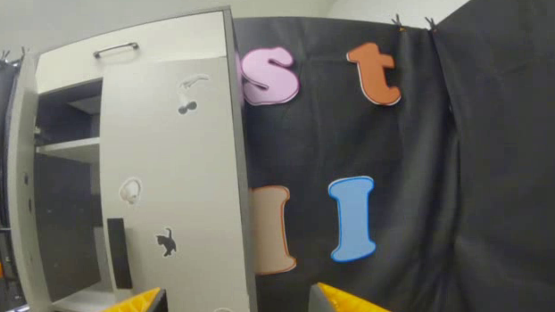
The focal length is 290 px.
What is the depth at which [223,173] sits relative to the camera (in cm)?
51.7

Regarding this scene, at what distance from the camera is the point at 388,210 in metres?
0.95

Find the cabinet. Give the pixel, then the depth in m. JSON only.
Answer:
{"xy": [135, 201], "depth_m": 0.480}

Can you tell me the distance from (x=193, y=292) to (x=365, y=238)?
0.65 m

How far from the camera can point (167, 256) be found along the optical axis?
0.47 m

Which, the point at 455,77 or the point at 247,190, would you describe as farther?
the point at 455,77

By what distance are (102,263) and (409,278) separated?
108.8 centimetres

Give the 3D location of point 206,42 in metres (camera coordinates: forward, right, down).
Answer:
(0.595, -0.153, -0.299)

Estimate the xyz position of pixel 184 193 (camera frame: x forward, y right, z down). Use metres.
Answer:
(0.498, -0.169, 0.078)

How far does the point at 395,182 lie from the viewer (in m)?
0.97

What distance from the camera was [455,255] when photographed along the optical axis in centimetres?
93.7

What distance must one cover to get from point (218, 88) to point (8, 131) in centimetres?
102.6

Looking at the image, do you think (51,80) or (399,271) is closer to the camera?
(51,80)

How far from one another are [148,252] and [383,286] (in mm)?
840

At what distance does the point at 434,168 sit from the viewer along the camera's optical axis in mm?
969

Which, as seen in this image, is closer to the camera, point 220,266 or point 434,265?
point 220,266

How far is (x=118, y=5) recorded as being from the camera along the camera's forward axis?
1.99m

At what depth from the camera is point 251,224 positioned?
0.51m
